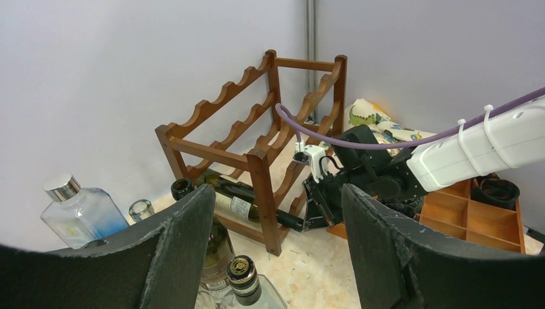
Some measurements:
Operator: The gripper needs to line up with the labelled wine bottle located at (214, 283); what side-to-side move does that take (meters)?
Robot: Around 0.098 meters left.
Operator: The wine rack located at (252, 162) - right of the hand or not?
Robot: no
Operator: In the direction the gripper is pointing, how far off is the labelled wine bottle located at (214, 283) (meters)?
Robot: 0.045 meters along the approach axis.
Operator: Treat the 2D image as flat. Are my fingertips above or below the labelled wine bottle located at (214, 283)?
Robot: In the 2D image, the fingertips are above the labelled wine bottle located at (214, 283).
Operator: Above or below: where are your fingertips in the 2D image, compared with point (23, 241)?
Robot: In the 2D image, the fingertips are above point (23, 241).
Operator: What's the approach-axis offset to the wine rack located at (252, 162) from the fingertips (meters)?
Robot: Roughly 0.185 meters.
